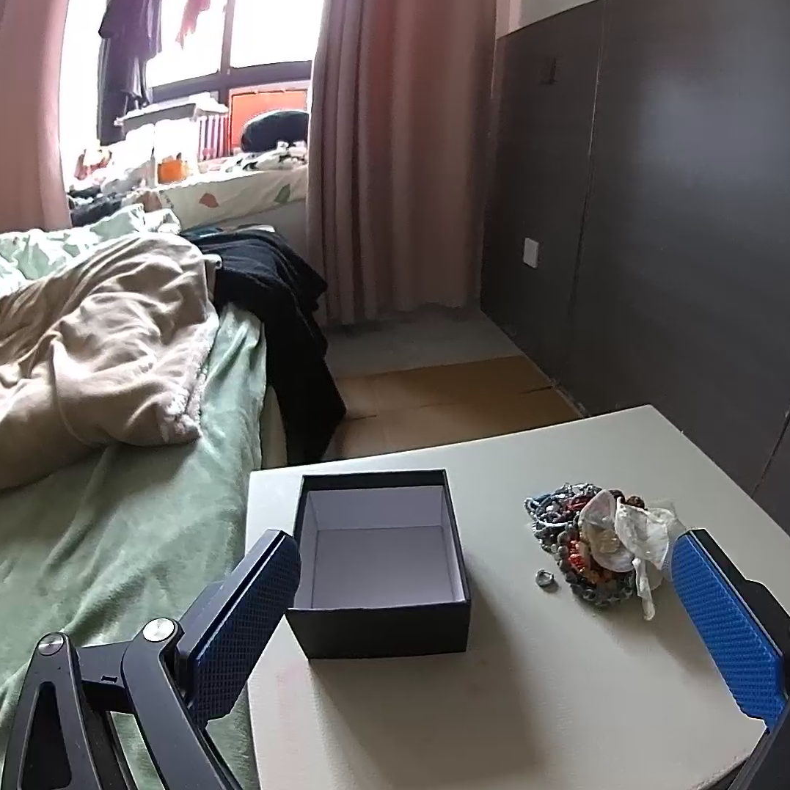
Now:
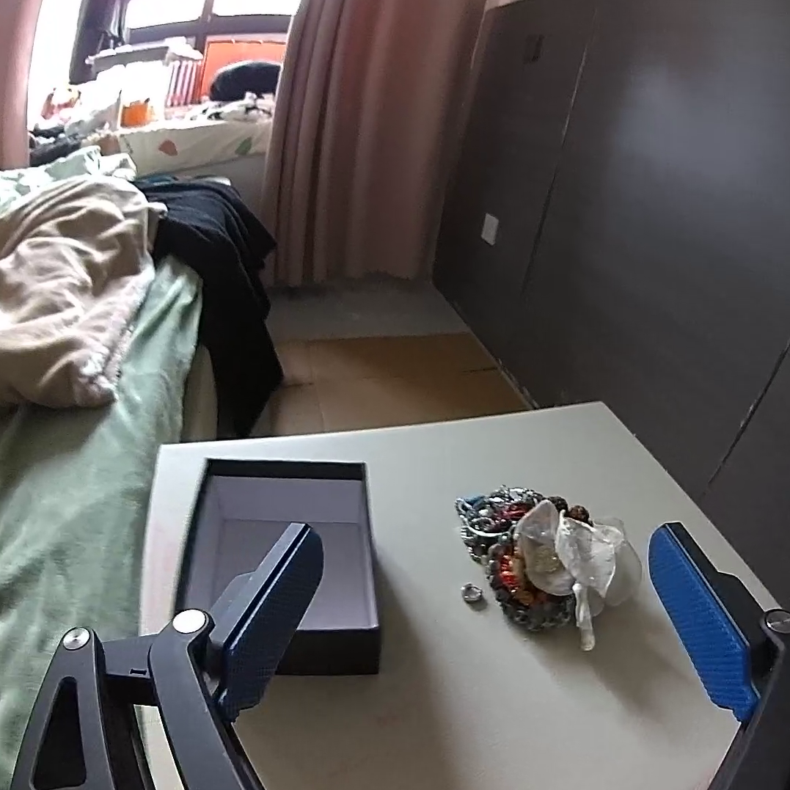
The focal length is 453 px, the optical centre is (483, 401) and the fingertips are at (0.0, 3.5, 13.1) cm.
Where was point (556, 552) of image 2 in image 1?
[616, 533]
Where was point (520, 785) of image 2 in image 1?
[594, 744]
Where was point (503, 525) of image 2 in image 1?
[568, 515]
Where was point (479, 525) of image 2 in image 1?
[547, 519]
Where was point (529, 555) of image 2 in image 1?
[593, 539]
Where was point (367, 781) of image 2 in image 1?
[459, 745]
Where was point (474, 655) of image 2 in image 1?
[548, 633]
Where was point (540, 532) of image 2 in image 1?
[601, 518]
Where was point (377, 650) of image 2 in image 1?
[466, 626]
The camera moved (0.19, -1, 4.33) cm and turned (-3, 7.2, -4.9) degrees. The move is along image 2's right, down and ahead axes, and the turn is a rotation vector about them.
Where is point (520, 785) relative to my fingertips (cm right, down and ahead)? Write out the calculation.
In image 1: (594, 744)
Lens distortion: too large to triangulate
Depth by eye ≈ 16.9 cm
Right of the camera ≈ 1.9 cm
Down from the camera ≈ 19.7 cm
From the fingertips = (right, down, depth) - fingertips = (1.9, 19.7, 16.9) - (0.0, 3.5, 13.1) = (1.9, 16.2, 3.8) cm
Between the fingers? no
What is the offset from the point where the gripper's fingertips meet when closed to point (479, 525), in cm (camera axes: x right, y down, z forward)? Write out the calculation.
In image 1: (547, 519)
Lens distortion: small
Corrected for the turn = (547, 519) rotated by (3, -7.2, 4.9) degrees = (480, 496)
Disparity in y = 496 - 525 = -29 px
Pixels from centre = 496 - 401 = 95 px
Depth = (focal length * move down - pixels from centre * move ahead) / disparity = (453 * (-1) - 95 * 4.33) / (-29) = (-453 - 411.35) / (-29) = -864.35 / (-29) = 29.8 cm
Right of the camera ≈ -0.3 cm
Down from the camera ≈ 8.4 cm
From the fingertips = (right, down, depth) - fingertips = (-0.3, 8.4, 29.8) - (0.0, 3.5, 13.1) = (-0.3, 4.9, 16.7) cm
Between the fingers? no
